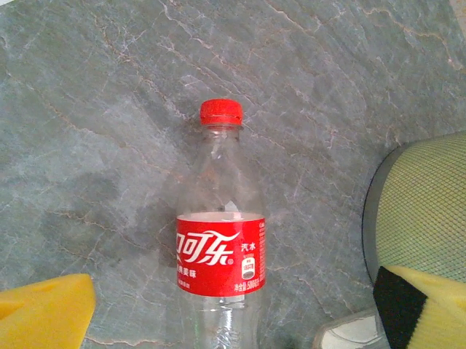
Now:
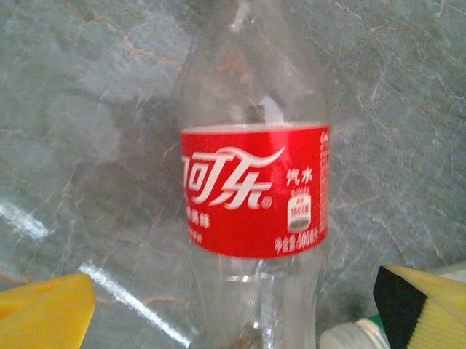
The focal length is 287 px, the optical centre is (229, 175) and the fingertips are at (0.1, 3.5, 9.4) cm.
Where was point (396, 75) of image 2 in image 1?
[308, 182]
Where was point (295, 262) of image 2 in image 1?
[246, 298]
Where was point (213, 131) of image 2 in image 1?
[201, 220]
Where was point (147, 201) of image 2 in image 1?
[145, 264]
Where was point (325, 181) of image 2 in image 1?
[263, 250]
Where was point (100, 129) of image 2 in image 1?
[120, 213]
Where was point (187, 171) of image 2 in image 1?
[182, 243]
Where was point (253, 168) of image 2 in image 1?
[223, 242]
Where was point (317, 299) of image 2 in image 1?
[262, 342]
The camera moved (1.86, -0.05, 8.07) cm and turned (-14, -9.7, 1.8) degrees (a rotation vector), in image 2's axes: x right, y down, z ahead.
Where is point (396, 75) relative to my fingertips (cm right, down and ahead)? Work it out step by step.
In image 1: (308, 182)
Lens distortion: small, but the point shifts too little to triangulate reliably
Depth ≈ 17.3 cm
Right of the camera ≈ 10.2 cm
Down from the camera ≈ -6.1 cm
From the fingertips = (right, down, depth) − fingertips = (10.2, -6.1, 17.3) − (0.1, 3.5, 9.4) = (10.1, -9.6, 7.9) cm
Would the fingertips close on that exact spot? no
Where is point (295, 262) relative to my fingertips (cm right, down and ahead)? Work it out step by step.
In image 1: (246, 298)
Lens distortion: small
Corrected for the turn = (246, 298) rotated by (14, 9.7, -1.8) degrees = (296, 222)
Parallax in y = 222 − 262 = -40 px
Pixels from centre = 222 − 175 = 47 px
Depth = (focal length × move down − pixels from centre × move ahead) / parallax = (287 × (-0.05) − 47 × 8.07) / (-40) = (-14.35 − 379.29) / (-40) = -393.64 / (-40) = 9.8 cm
Right of the camera = (x − centre x) × depth / focal length = (295 − 229) × 9.8 / 287 = 2.3 cm
Down from the camera = (y − centre y) × depth / focal length = (262 − 175) × 9.8 / 287 = 3.0 cm
From the fingertips = (right, down, depth) − fingertips = (2.3, 3.0, 9.8) − (0.1, 3.5, 9.4) = (2.2, -0.5, 0.4) cm
Would the fingertips close on that exact spot? maybe
